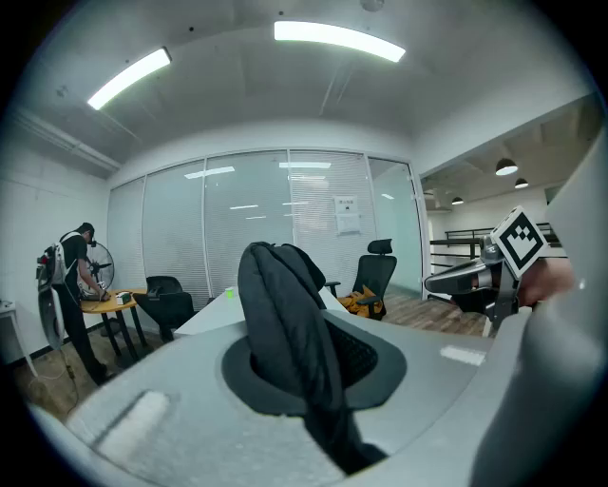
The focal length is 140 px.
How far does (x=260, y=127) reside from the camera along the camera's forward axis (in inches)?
64.16

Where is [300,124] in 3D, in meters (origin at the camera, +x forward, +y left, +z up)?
(1.709, 0.082, 1.669)

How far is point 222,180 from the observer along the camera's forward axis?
155.2 centimetres

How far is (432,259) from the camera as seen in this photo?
2112 mm

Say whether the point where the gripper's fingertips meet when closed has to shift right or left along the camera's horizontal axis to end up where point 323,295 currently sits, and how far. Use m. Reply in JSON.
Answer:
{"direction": "right", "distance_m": 0.125}

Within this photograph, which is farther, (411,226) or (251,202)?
(411,226)

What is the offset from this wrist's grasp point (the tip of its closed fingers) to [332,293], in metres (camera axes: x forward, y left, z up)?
(1.473, -0.286, -0.546)

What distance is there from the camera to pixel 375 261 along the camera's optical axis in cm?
150.8

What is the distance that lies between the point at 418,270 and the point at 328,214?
184.5 centimetres

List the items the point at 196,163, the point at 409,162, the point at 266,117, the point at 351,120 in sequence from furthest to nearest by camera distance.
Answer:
1. the point at 409,162
2. the point at 351,120
3. the point at 266,117
4. the point at 196,163

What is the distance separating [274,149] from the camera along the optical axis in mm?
1635

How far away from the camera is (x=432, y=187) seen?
2.211 meters

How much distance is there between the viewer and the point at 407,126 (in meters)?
1.984

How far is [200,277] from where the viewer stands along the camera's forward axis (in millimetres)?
1474

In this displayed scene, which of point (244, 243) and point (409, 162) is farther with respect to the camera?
point (409, 162)

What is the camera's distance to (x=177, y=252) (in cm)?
143.0

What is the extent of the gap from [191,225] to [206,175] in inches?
26.20

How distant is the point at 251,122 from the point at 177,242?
1.892 metres

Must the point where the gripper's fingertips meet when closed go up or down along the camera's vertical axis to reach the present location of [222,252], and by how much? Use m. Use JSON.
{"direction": "down", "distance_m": 0.077}

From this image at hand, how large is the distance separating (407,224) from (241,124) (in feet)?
9.543

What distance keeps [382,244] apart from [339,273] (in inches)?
24.25

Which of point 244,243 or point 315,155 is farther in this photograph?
point 315,155

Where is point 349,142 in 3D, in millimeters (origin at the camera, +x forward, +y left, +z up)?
(1814, -624, 1454)

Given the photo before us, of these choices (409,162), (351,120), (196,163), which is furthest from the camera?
(409,162)

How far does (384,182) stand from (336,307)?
200.1 cm

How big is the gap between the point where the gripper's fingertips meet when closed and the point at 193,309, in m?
1.337

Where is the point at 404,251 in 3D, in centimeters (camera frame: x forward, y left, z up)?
(200.1, -153.5, -16.0)
